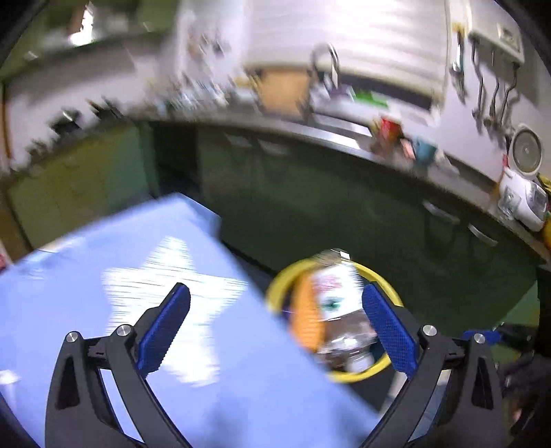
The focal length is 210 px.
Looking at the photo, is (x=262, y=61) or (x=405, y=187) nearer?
(x=405, y=187)

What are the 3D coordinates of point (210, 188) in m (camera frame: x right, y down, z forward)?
(-0.354, -0.218, 1.134)

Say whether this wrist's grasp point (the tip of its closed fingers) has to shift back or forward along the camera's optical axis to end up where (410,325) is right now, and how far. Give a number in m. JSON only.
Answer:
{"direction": "back", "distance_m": 0.062}

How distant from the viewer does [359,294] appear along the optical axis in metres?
0.271

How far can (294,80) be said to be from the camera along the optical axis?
1.092 metres

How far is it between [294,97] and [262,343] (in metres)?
1.291

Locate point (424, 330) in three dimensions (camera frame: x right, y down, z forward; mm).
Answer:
(61, 41, 62)

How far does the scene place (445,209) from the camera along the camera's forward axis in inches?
19.56

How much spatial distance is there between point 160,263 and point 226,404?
22.4 centimetres

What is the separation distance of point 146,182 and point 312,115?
1524 millimetres

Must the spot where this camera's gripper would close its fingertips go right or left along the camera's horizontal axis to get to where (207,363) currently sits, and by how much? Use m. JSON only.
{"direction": "left", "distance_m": 0.073}

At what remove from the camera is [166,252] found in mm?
312

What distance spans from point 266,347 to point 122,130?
5.986ft

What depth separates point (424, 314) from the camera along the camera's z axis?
707 millimetres

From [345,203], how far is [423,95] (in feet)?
2.811

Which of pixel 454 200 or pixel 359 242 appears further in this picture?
pixel 359 242

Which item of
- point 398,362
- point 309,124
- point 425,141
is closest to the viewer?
point 398,362

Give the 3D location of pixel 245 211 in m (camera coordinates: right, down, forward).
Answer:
(-0.140, -0.080, 1.054)

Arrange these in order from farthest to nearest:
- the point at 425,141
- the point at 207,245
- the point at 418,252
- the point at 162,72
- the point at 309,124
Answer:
the point at 162,72, the point at 309,124, the point at 418,252, the point at 425,141, the point at 207,245

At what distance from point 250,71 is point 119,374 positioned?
1.731 meters

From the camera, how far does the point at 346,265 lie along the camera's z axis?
0.294m

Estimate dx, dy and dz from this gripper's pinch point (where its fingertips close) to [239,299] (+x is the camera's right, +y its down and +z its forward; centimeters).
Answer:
(-4.5, 5.9, 13.4)

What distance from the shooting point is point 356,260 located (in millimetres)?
802

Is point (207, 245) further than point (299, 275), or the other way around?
point (299, 275)

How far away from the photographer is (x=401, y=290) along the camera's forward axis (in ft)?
2.412

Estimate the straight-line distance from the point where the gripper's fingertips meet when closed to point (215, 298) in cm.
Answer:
16.2

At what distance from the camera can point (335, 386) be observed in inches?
6.92
